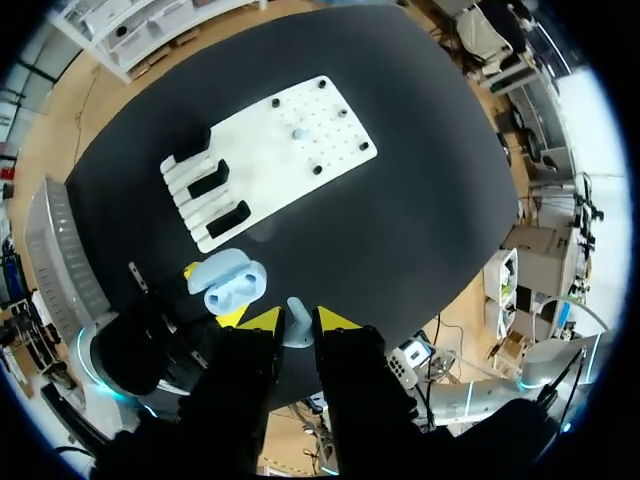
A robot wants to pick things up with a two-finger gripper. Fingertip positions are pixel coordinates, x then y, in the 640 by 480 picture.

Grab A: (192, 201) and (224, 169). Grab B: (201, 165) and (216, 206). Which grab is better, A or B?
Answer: B

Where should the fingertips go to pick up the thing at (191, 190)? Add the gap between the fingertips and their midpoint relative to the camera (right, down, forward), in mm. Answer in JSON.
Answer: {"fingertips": [[206, 169], [219, 195]], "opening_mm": 43, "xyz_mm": [-127, -69, 260]}

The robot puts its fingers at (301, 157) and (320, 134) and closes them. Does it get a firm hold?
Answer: No

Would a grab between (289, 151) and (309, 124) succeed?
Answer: Yes

